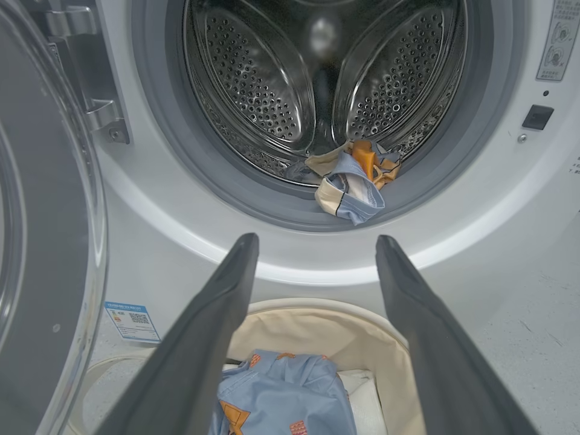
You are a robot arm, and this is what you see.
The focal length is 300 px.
How far away does the surface at column 517, row 250 sit from the point where this was shot?
Answer: 323mm
Please report the distance between the lens and the surface at column 87, row 175.
Answer: 159mm
If you measured straight from the surface at column 59, row 214 to the surface at column 519, row 347 with a ruler, what would you get?
Answer: 767mm
Would you say the surface at column 551, row 147 or the surface at column 519, row 347 is farther from the camera?
Answer: the surface at column 519, row 347
Please verify whether the lens is less than 310mm from the surface at column 59, row 214.
Answer: yes
